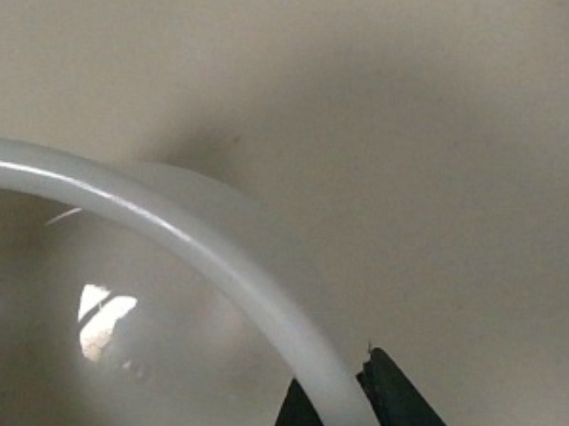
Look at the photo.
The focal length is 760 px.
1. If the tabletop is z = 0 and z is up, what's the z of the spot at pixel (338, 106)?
0 cm
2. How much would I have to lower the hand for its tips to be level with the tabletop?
10 cm
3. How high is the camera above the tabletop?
20 cm
